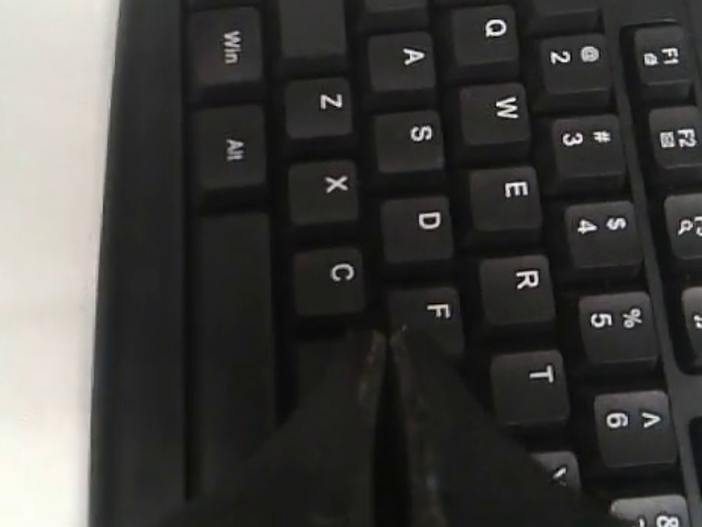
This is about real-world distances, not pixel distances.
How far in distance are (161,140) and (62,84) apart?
0.118 feet

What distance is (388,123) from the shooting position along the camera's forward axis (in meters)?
0.155

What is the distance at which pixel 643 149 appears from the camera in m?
0.153

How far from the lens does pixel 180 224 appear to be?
15.6 centimetres

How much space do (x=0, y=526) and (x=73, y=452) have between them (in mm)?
20

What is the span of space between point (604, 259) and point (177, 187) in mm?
89

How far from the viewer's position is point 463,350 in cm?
14.5

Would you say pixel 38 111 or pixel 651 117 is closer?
pixel 651 117

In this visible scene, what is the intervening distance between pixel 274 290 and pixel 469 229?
0.135 feet

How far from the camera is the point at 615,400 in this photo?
14.2cm

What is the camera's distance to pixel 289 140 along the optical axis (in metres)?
0.155

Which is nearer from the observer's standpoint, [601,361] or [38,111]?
[601,361]

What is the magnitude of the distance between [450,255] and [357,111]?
3.7cm

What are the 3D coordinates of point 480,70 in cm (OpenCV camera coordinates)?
(2.8, -4.2, 15.7)

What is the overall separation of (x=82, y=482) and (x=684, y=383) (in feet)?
0.402

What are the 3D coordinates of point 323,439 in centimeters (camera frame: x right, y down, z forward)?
(-0.3, 1.9, 8.2)

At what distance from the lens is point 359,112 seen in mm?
157

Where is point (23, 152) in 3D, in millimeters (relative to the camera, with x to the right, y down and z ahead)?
(-75, -26, 175)

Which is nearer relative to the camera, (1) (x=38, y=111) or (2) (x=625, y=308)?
(2) (x=625, y=308)

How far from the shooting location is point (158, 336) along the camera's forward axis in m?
0.152

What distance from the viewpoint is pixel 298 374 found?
0.146 meters
